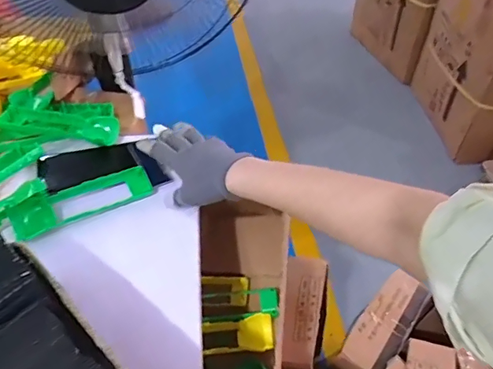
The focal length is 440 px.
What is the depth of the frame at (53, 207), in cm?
55.3
